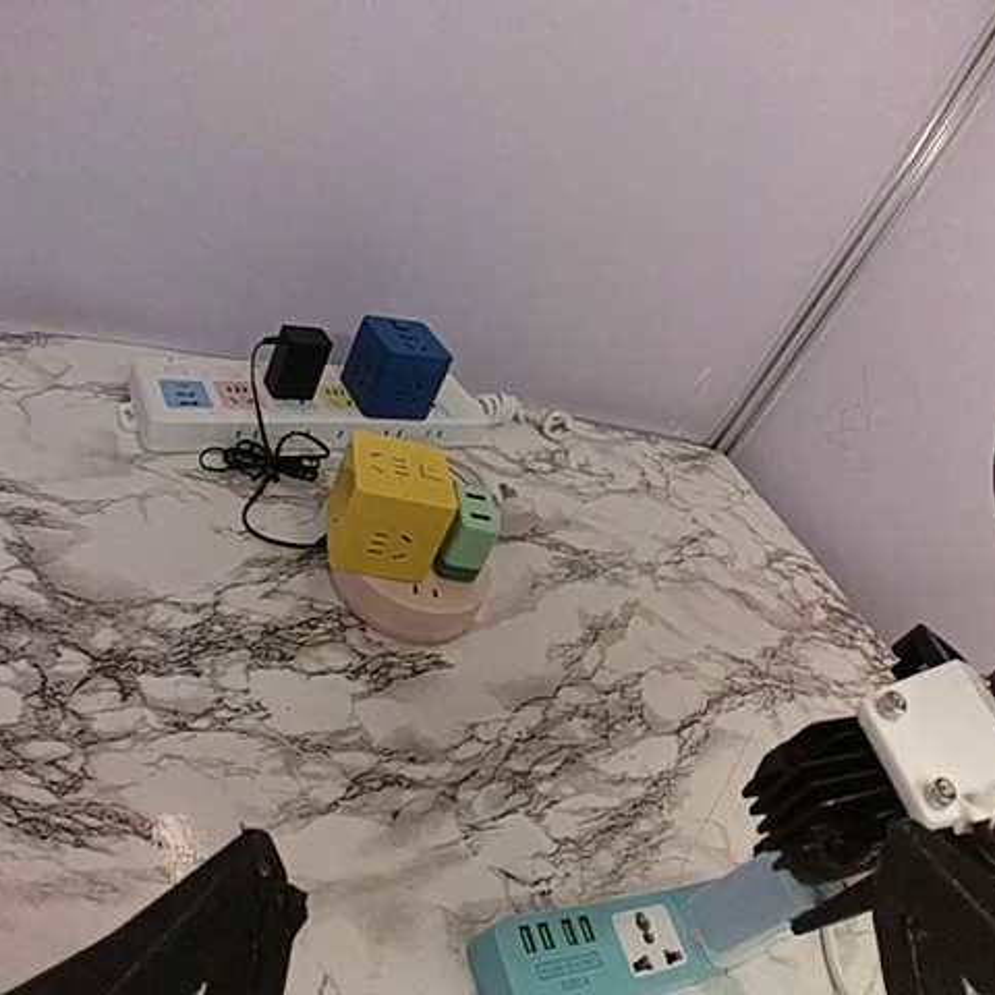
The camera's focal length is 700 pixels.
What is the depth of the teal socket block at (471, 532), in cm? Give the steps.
True span ≈ 5.6 cm
Opposite edges: (458, 580), (483, 492)
Span in the image = √((483 - 458)² + (580 - 492)²) = 91 px
Distance = focal length × true span / span in the image = 700 × 5.6 / 91 = 43.1 cm
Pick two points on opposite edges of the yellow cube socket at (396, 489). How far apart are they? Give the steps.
True span ≈ 7.9 cm
Opposite edges: (378, 576), (407, 442)
Span in the image = √((407 - 378)² + (576 - 442)²) = 137 px
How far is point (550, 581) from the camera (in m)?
0.53
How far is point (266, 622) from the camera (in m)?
0.36
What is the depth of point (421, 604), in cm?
39.8
